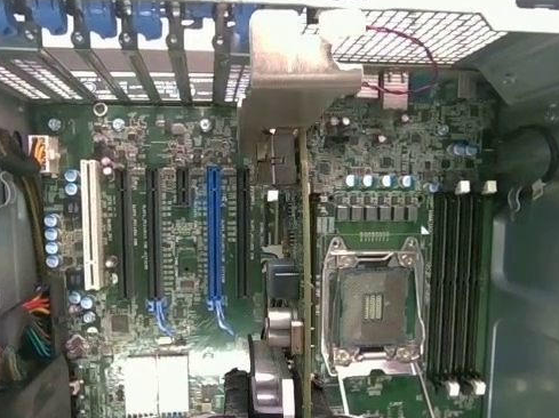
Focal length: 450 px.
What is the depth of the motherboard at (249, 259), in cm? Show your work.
Real size: about 31.4 cm
Edges: (47, 261), (487, 257)
Size in pixels = sqrt((487 - 47)^2 + (261 - 257)^2) = 440 px
Distance = focal length * real size / size in pixels = 450 * 31.4 / 440 = 32.1 cm
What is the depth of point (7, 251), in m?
0.27
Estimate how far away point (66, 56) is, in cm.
20.6
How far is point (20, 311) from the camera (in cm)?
25.7
